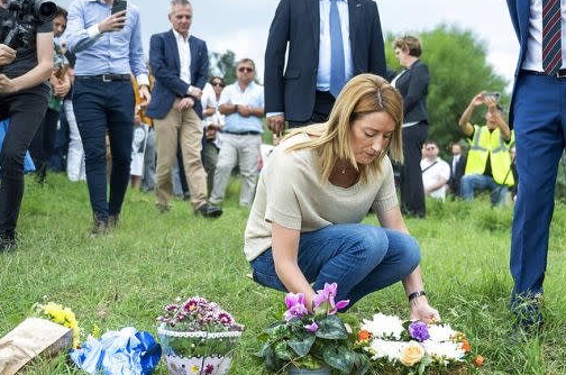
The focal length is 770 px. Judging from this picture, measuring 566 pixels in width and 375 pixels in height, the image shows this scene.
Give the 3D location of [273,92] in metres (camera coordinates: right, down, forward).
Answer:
(-0.07, -0.68, 5.48)

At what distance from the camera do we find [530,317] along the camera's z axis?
398 centimetres

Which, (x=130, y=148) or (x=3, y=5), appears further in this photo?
(x=130, y=148)

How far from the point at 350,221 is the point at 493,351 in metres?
0.93

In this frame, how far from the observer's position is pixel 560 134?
4133 mm

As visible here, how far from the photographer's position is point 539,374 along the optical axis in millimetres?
3505

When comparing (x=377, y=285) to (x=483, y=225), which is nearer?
(x=377, y=285)

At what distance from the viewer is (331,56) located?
5.41 m

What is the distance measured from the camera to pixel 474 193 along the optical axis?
1214 centimetres

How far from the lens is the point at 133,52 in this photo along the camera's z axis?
6.99 m

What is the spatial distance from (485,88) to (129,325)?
41358 millimetres

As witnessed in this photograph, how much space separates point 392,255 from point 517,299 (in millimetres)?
792

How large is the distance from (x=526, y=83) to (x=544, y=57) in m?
0.18

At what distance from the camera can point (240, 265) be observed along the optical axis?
211 inches

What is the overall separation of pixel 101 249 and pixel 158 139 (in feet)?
9.83

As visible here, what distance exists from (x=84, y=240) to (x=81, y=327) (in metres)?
2.39

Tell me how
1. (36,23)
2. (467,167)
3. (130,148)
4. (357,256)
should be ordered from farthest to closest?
1. (467,167)
2. (130,148)
3. (36,23)
4. (357,256)

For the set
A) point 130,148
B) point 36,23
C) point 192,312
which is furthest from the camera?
point 130,148

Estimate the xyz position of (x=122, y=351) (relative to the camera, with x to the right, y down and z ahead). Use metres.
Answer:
(-0.63, 0.65, 3.04)

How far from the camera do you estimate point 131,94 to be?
22.2ft

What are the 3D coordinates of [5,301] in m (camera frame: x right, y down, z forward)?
(-1.49, 0.61, 4.12)

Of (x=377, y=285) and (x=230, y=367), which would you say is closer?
(x=230, y=367)

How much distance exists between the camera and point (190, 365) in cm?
297
